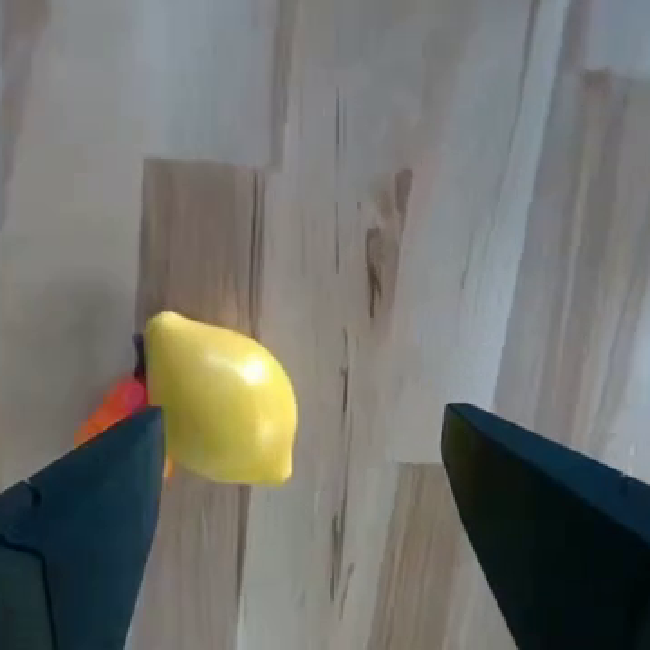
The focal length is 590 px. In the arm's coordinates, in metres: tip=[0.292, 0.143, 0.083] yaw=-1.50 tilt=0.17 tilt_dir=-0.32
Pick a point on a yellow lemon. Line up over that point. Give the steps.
Yellow lemon: pixel (219, 401)
Where the gripper would land: (274, 325)
Gap right in the picture ≈ -0.019 m
Gap up in the picture ≈ -0.015 m
Picture right, in the arm's axes = (cos(yaw), sin(yaw)) = (cos(-1.50), sin(-1.50)) = (0.071, -0.997)
Picture up, in the arm's axes = (-sin(yaw), cos(yaw)) = (0.997, 0.071)
Move = gap right × picture right + gap up × picture up = -0.019 × (0.071, -0.997) + (-0.015) × (0.997, 0.071) = (-0.016, 0.018) m
Goal = tip + move = (0.292, 0.143) + (-0.016, 0.018) = (0.276, 0.161) m
Length of the move = √((-0.016)² + 0.018²) = 0.024 m
Lined up to begin with (within 0.02 m)? 0.024 ≥ 0.02, so no
